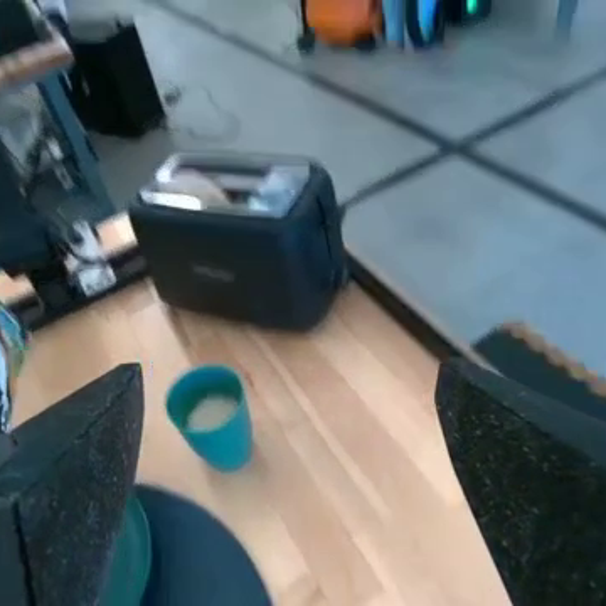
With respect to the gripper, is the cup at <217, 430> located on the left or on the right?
Left.
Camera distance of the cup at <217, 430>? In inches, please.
About 19.7 inches.
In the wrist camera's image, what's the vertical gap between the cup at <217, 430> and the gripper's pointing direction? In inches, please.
9.1 inches down.
